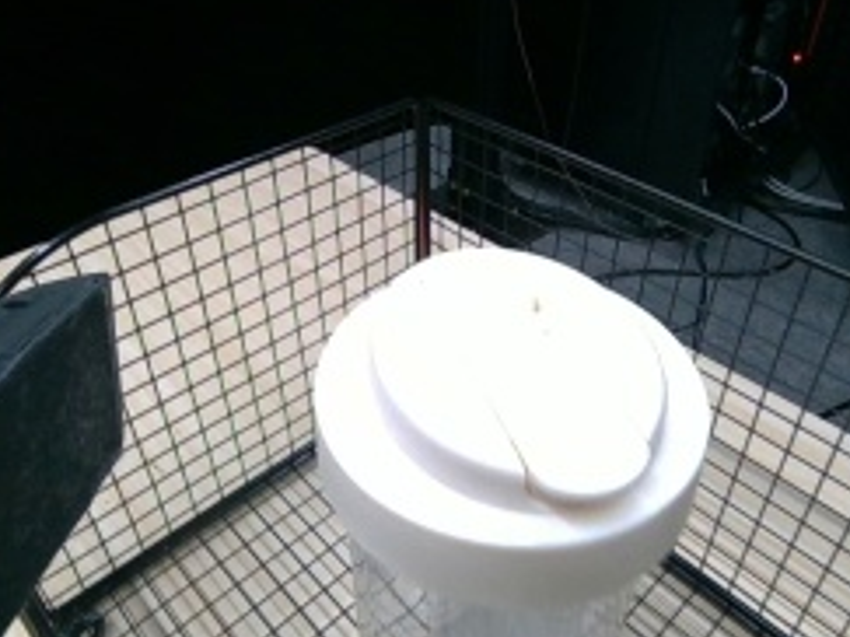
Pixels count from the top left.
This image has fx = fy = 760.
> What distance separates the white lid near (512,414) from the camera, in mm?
Estimated at 142 millimetres.
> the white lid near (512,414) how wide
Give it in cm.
8 centimetres
